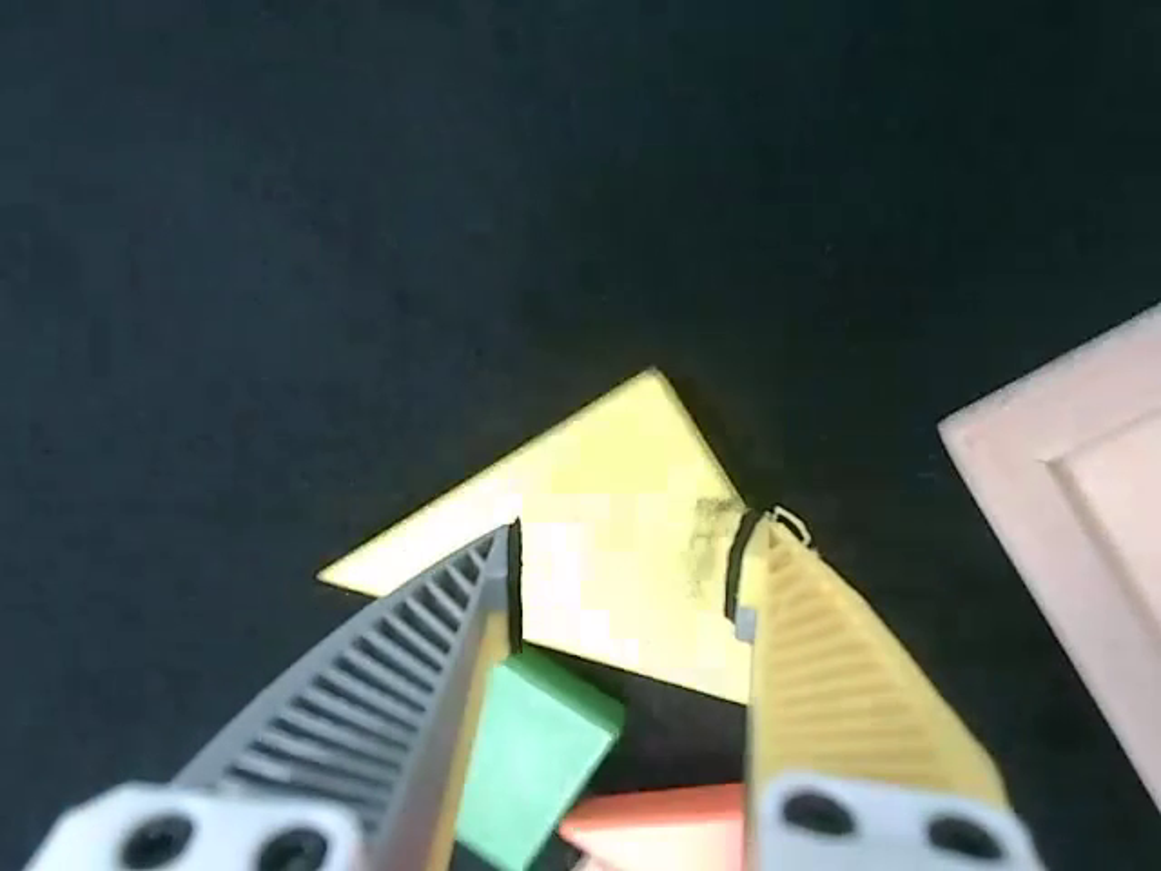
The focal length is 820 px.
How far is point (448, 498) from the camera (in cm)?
13.3
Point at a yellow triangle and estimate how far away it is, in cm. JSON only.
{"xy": [614, 490], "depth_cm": 12.6}
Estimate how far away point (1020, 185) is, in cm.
11.8
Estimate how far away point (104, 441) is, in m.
0.152
